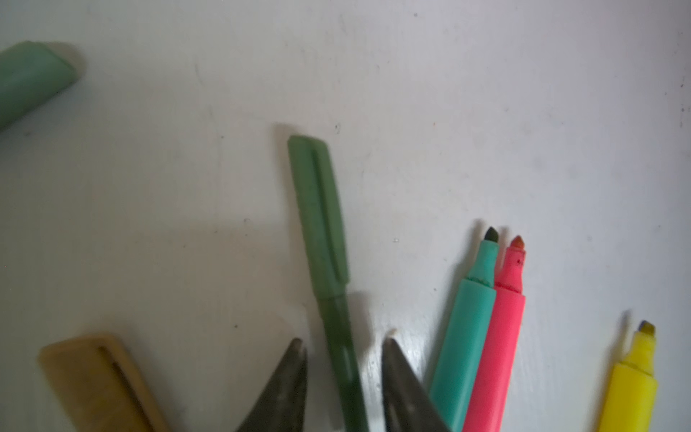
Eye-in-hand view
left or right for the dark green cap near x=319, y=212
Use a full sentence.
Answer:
Compared with the jaws, the dark green cap near x=319, y=212 is off to the left.
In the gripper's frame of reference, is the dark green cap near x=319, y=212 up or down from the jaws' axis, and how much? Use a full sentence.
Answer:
The TCP, moving up or down in the end effector's frame to center on the dark green cap near x=319, y=212, needs to go 4.6 cm up.
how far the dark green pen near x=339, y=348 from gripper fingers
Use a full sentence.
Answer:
The dark green pen near x=339, y=348 is located 0.2 cm from the end effector's fingertips.
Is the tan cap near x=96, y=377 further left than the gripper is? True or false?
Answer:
true
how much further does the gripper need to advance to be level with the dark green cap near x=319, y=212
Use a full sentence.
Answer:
Moving straight along its axis, the tool tip reaches the level of the dark green cap near x=319, y=212 after 2.3 cm.
